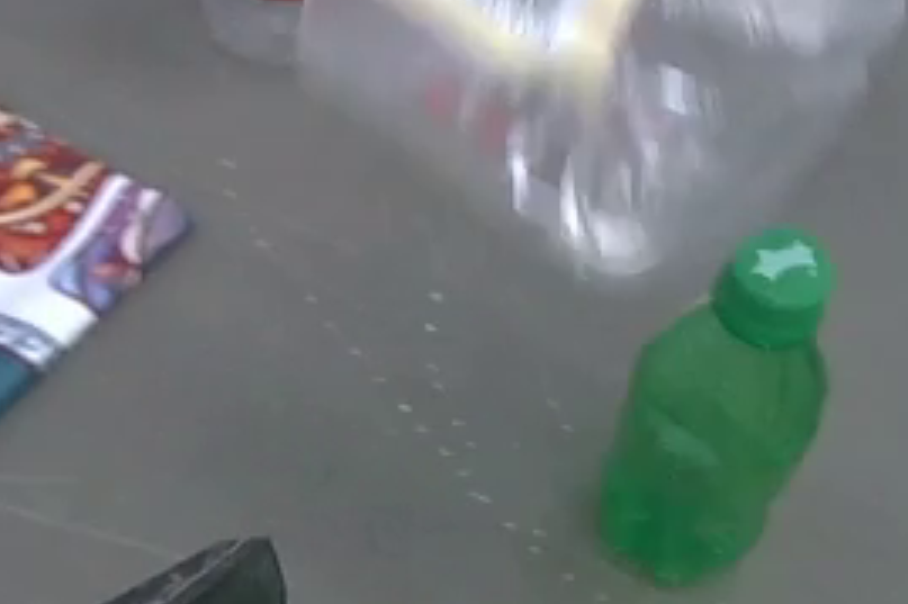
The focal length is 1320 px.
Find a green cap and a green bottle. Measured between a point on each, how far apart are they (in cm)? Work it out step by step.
Green cap: pixel (774, 288), depth: about 35.5 cm
Green bottle: pixel (720, 413), depth: about 38.7 cm
Gap across the image: about 3.6 cm
Depth gap = 38.7 - 35.5 = 3.2 cm
Total distance = sqrt(gap across the image^2 + depth gap^2) = sqrt(3.6^2 + 3.2^2) = 4.8 cm
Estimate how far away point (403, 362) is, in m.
0.508
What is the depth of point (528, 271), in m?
0.542
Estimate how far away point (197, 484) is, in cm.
46.6
